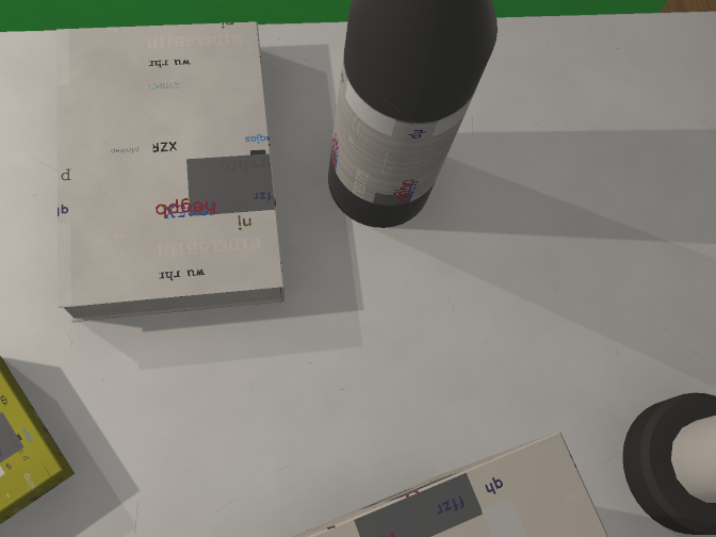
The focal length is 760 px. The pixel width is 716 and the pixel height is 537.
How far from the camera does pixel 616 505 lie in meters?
0.50

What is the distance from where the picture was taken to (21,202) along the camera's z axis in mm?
529

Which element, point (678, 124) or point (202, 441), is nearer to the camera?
point (202, 441)

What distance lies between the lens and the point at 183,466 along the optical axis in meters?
0.48

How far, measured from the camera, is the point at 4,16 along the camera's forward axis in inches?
41.15

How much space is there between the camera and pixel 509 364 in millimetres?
524

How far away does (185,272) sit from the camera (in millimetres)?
489

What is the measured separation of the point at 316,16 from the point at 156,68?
0.63 m

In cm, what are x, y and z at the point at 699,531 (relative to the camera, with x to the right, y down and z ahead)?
(21.2, 16.3, 46.7)

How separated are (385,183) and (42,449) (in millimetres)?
257

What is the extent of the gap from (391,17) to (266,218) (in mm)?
189

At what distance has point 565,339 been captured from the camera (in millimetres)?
533

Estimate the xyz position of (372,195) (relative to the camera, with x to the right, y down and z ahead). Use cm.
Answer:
(0.9, -4.8, 49.9)

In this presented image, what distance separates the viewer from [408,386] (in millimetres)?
512

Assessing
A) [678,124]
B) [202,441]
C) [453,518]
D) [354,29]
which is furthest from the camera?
[678,124]

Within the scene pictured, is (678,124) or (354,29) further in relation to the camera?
(678,124)

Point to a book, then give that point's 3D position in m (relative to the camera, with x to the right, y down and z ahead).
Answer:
[164, 172], at (-0.128, -0.064, 0.510)

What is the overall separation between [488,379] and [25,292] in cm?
31.4
